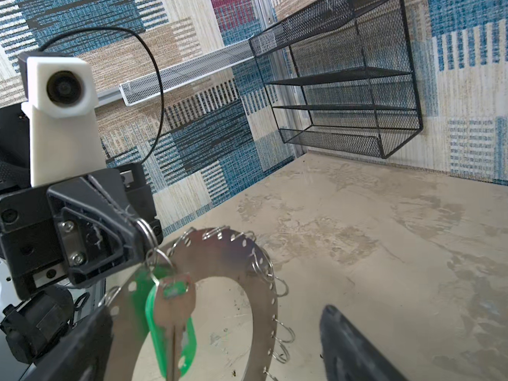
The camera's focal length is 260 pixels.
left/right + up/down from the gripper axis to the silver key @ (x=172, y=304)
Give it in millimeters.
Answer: Left 20 millimeters; down 24 millimeters
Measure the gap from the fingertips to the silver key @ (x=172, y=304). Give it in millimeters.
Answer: 38 millimeters
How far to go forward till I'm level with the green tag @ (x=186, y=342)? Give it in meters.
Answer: 0.017 meters
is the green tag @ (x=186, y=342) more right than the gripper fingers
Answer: No
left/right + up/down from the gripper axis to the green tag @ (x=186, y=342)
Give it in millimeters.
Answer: Left 13 millimeters; down 43 millimeters
